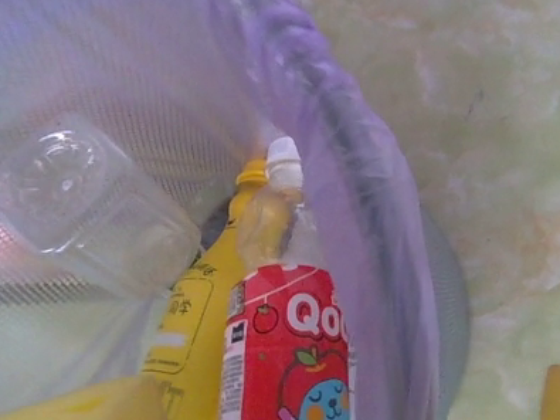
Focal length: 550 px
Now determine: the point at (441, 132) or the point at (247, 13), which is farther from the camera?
the point at (441, 132)
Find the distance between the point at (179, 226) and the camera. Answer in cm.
31.1cm
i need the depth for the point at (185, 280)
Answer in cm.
32.6cm
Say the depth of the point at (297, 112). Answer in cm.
11.5cm
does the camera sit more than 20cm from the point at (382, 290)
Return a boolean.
false
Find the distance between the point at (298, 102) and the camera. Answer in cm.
11.2cm
